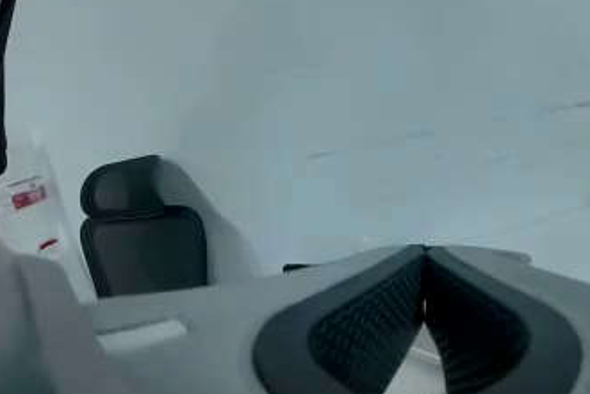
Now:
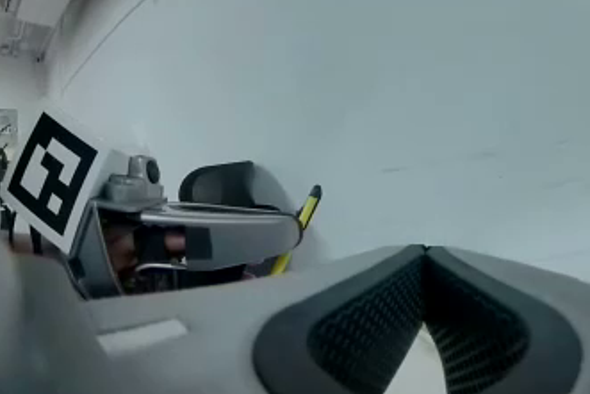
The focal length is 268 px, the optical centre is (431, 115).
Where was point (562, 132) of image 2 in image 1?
[499, 109]
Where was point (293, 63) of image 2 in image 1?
[201, 33]
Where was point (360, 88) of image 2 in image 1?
[281, 61]
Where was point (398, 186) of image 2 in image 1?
[327, 171]
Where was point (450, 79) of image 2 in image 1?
[383, 52]
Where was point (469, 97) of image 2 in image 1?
[404, 71]
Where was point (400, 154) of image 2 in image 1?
[328, 135]
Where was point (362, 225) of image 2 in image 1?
[290, 218]
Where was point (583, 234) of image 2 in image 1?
[521, 208]
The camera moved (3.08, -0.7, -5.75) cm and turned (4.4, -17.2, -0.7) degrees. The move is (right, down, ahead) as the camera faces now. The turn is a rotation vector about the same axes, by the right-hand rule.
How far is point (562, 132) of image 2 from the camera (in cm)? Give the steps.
Same point in image 1: (499, 109)
Lens distortion: too large to triangulate
Depth ≈ 65.6 cm
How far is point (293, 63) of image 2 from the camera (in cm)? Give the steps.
Same point in image 1: (201, 33)
Lens distortion: too large to triangulate
Depth ≈ 80.6 cm
